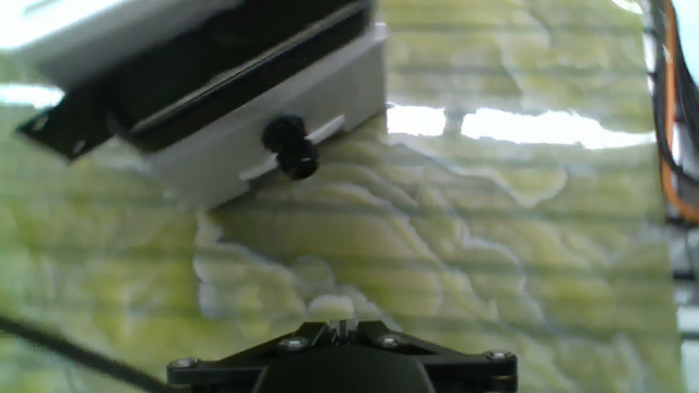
Distance from camera to point (593, 269): does it exceed 52 cm? Yes or no?
No
Looking at this photo, what's the depth of point (436, 120)? Roughly is fine. Tell me briefly.
It's roughly 38 cm from the lens.
How much farther off is point (554, 70) than point (642, 251)? Roughly is fine. Tell me briefly.
Close to 5 cm.
